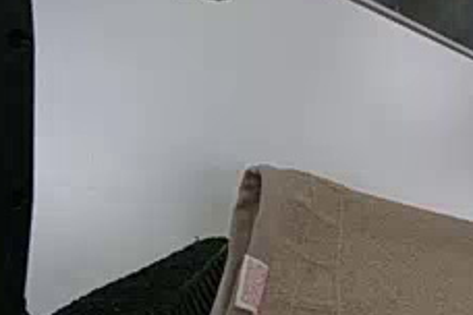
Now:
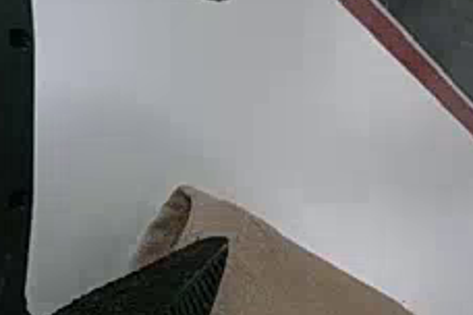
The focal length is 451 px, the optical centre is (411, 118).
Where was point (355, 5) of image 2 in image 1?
hidden
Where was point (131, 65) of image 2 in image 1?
[184, 89]
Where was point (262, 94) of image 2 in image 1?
[302, 87]
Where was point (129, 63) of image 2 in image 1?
[182, 88]
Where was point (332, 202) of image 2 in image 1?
[397, 159]
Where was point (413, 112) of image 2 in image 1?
[448, 72]
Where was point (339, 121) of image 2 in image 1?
[380, 94]
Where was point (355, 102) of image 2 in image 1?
[389, 75]
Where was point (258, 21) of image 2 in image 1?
[278, 31]
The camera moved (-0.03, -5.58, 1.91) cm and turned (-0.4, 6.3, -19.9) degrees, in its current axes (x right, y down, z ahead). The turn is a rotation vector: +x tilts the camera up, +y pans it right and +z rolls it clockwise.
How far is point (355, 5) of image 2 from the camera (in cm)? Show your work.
In image 1: hidden, so can't triangulate
Depth ≈ 289.2 cm
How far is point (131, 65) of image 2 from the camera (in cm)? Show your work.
In image 1: (184, 89)
Lens distortion: small
Corrected for the turn = (184, 89) rotated by (0.4, -6.3, 19.9) degrees = (145, -5)
Parallax in y = -5 - 65 = -70 px
Pixels from centre = -5 - 118 = -123 px
Depth = (focal length * move down - pixels from centre * move ahead) / parallax = (451 * (-5.58) - (-123) * 1.91) / (-70) = (-2516.58 - (-234.93)) / (-70) = -2281.65 / (-70) = 32.6 cm
